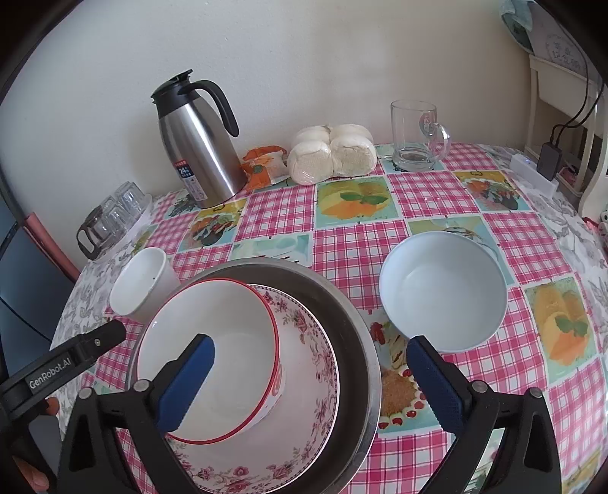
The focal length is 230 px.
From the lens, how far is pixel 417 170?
0.348 metres

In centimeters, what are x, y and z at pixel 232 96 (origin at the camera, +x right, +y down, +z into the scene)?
(-16.7, -37.7, 39.2)

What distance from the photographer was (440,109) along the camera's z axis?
0.373 meters

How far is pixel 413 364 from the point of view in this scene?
0.093 metres

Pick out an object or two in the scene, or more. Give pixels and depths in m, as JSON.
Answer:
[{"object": "round white bowl", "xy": [442, 291], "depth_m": 0.189}, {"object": "steel basin", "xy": [352, 315], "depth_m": 0.159}, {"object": "red-rimmed bowl", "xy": [228, 334], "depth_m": 0.177}, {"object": "round table", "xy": [357, 243], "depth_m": 0.278}, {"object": "floral-rimmed bowl", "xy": [315, 365], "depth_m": 0.162}]

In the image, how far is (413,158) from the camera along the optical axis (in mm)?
339

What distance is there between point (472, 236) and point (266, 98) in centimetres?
46.9

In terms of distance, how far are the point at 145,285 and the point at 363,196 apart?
366 mm

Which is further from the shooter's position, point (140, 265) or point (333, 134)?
point (333, 134)

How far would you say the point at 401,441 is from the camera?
13.9 cm

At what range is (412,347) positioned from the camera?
0.309 ft

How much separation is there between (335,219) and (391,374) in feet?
0.691

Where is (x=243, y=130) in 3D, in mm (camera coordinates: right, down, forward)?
(-151, -319, 459)

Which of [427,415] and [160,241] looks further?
[160,241]

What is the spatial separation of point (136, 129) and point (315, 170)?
0.529 metres

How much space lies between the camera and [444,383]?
0.068m

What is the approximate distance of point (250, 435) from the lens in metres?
0.140

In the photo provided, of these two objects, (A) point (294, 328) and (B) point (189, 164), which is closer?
(A) point (294, 328)
